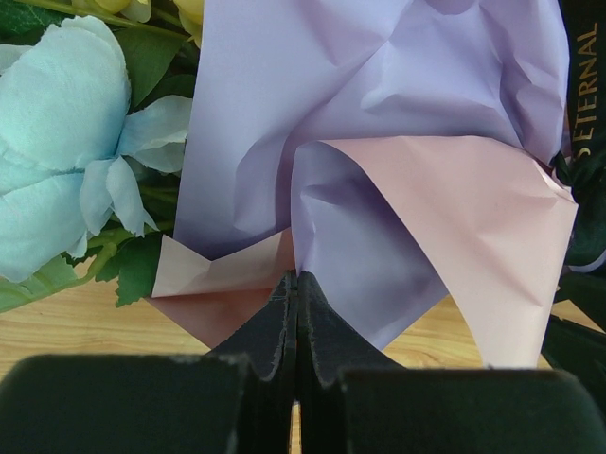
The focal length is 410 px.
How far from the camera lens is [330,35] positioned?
0.115 m

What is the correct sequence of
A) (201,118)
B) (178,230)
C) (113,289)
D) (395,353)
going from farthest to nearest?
1. (395,353)
2. (113,289)
3. (178,230)
4. (201,118)

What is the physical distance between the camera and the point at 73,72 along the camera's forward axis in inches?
4.07

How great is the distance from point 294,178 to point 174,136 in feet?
0.127

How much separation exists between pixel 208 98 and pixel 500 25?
122 millimetres

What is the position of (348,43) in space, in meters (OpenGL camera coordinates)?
(0.013, 0.053, -0.117)

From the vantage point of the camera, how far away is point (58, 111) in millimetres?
104

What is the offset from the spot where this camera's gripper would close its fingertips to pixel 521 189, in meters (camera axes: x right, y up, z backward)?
(0.088, 0.034, -0.012)

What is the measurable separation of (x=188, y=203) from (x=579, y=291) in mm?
217

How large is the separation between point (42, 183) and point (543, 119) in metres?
0.188

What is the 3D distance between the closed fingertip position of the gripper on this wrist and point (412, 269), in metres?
0.043

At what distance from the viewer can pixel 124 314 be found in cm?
20.0

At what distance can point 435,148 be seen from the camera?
154 millimetres

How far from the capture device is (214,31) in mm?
105

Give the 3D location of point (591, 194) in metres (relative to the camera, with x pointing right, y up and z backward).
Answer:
(0.141, 0.016, -0.199)

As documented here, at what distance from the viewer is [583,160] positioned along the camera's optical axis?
7.72 inches

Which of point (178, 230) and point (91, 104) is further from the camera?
point (178, 230)

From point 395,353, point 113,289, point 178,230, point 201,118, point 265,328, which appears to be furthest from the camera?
point 395,353

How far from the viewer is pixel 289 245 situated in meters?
0.139

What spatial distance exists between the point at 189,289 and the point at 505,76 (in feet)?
0.502

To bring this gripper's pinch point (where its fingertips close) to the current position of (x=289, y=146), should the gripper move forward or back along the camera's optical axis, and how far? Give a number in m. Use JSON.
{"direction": "back", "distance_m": 0.019}

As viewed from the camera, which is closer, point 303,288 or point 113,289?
point 303,288

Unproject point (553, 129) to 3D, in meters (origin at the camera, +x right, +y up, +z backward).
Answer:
(0.108, 0.042, -0.176)

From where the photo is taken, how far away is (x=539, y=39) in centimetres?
15.9

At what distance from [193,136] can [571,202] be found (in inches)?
5.96

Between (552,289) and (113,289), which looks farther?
(113,289)

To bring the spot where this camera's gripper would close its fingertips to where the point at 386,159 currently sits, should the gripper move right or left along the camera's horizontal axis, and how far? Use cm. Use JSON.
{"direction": "right", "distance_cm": 3.1}
